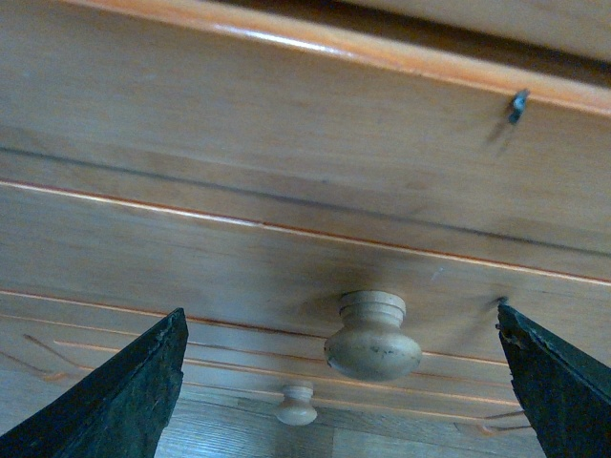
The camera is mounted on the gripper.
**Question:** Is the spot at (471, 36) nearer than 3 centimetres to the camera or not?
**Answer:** No.

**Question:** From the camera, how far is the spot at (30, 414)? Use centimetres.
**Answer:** 36.5

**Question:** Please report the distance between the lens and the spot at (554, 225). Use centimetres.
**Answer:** 6.9

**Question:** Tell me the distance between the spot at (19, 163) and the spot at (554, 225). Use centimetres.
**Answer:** 9.7

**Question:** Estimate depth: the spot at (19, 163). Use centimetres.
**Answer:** 6.7

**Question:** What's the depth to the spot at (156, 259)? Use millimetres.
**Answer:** 90

